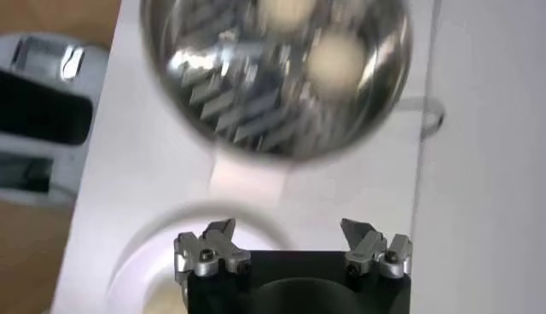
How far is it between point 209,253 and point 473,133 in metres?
0.621

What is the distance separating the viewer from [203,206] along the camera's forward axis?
47.7 centimetres

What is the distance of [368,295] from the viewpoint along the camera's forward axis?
0.129 metres

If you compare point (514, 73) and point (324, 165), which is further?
point (514, 73)

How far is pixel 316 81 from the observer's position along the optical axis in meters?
0.357

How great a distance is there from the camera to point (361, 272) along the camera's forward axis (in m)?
0.144

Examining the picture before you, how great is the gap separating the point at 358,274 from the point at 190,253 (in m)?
0.090

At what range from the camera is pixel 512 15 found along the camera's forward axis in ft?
1.996

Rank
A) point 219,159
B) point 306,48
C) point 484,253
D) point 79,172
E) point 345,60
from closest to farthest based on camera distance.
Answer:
point 345,60 < point 306,48 < point 219,159 < point 484,253 < point 79,172

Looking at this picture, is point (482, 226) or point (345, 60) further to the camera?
point (482, 226)

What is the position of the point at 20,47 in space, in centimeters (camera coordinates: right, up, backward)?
(-84.8, 36.8, -92.3)

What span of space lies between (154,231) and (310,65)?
35.9cm

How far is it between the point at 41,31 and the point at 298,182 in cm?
132.3

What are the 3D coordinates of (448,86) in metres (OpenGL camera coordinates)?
(0.354, 0.147, -0.570)

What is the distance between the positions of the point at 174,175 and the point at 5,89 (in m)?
0.588

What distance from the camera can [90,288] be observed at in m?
0.439

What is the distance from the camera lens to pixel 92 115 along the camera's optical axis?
3.058ft

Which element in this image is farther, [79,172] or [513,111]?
[79,172]

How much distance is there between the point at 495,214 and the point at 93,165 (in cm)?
76.2

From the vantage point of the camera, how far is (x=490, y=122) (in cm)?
57.9

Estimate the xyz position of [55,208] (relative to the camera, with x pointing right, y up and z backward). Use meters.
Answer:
(-0.917, -0.209, -1.147)

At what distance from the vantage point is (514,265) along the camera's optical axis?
1.848 feet

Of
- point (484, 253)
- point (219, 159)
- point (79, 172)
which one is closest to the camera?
point (219, 159)
